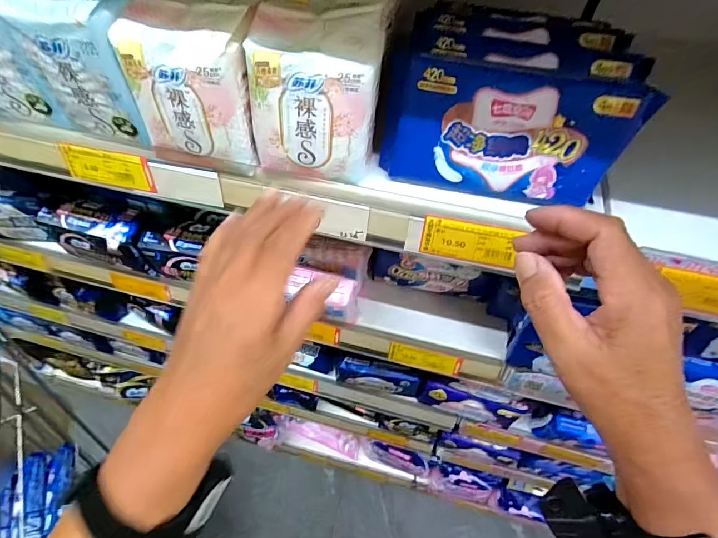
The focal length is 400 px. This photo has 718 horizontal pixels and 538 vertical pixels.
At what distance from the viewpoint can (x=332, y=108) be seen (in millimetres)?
301

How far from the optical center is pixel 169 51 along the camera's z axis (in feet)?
0.943

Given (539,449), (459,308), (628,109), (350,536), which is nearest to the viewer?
(628,109)

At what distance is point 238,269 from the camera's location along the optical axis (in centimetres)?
25.0

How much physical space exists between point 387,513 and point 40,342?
1.112 m

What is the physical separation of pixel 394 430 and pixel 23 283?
2.696 ft

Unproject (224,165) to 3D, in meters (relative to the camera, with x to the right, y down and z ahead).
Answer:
(-0.121, -0.093, 0.362)

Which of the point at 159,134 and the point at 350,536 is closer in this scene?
the point at 159,134

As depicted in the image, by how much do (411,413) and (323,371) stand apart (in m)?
0.190

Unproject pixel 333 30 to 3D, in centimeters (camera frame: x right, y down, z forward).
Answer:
(-1.8, -16.8, 28.6)

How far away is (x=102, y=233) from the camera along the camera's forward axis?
1.705 ft

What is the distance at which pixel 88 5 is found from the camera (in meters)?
0.280

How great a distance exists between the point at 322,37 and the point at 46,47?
21.2cm

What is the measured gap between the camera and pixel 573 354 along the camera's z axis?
224 millimetres

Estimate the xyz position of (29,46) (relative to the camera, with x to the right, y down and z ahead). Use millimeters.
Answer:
(-255, -172, 308)

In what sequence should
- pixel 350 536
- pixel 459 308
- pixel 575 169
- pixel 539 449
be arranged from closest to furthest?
pixel 575 169, pixel 459 308, pixel 539 449, pixel 350 536

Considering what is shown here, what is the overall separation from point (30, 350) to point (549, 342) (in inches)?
55.42

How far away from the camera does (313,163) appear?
341mm

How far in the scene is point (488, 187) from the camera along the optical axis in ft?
1.122

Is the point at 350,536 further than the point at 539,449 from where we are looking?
Yes

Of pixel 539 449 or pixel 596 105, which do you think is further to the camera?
pixel 539 449

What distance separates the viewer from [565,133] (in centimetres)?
30.8

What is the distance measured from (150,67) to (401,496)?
1298mm
